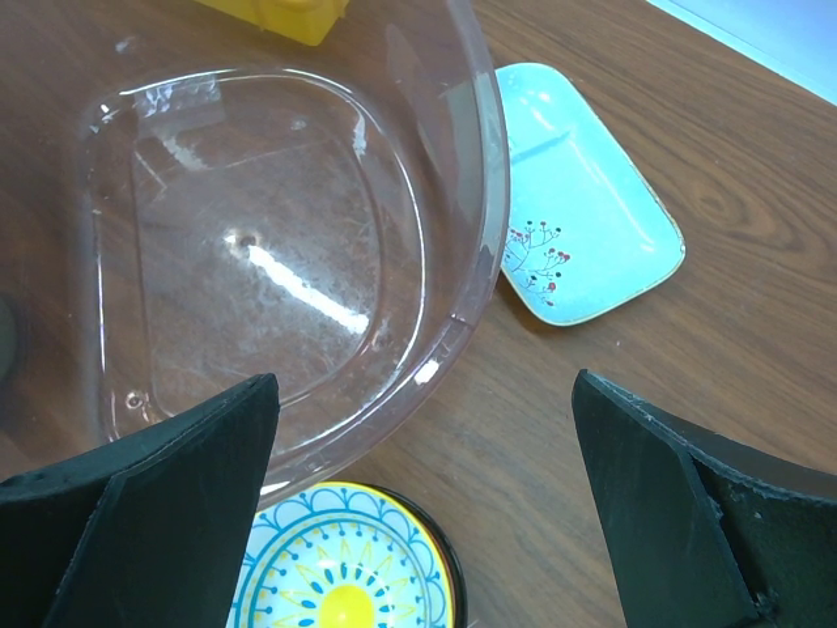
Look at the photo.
In this image, is the blue floral plate at 341,556 less than 30cm from the tips of the fingers? (Y/N)
Y

In this image, is the yellow tray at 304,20 less than 20cm from the tips of the fingers? (Y/N)
N

